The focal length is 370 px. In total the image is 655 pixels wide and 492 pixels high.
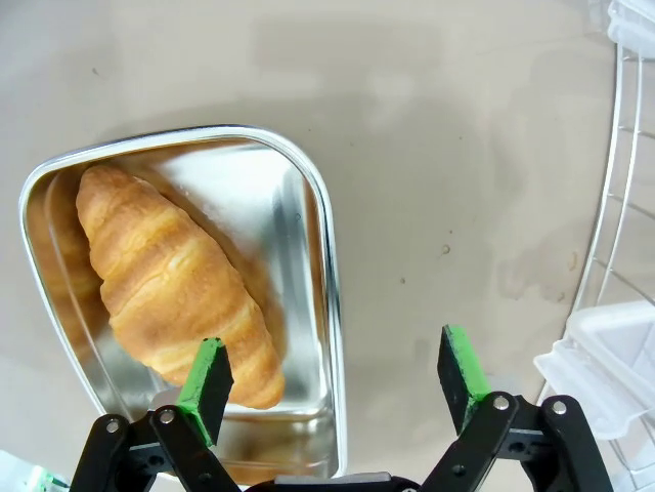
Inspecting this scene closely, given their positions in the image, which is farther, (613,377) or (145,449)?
(613,377)

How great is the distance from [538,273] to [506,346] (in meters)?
0.051

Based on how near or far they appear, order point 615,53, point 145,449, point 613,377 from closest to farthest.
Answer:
1. point 145,449
2. point 613,377
3. point 615,53

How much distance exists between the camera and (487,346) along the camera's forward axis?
7.97 inches

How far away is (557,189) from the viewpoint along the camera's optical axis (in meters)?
0.161

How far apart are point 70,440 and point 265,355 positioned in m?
0.269

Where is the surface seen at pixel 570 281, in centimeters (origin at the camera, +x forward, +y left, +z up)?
(18.3, -14.1, -1.5)

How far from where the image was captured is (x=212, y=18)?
0.132 metres

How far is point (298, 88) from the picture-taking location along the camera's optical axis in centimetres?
14.6

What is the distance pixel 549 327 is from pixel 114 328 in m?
0.237

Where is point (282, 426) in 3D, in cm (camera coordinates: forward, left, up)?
(21.7, 2.8, -10.8)

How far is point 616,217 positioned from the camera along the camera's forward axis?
165mm

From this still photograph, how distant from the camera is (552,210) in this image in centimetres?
16.6

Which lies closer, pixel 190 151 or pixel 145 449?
pixel 145 449

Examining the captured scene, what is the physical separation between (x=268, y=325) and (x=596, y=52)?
0.223 metres

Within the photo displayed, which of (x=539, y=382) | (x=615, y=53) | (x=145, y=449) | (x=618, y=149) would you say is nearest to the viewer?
(x=145, y=449)

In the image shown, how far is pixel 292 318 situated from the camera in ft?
0.634

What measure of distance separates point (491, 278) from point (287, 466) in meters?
0.155

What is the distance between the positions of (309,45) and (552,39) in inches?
4.44

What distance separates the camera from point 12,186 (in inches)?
6.39

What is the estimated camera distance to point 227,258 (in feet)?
0.583

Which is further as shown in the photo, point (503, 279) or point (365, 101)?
point (503, 279)

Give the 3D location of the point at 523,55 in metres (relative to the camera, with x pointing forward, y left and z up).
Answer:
(0.135, -0.089, 0.089)
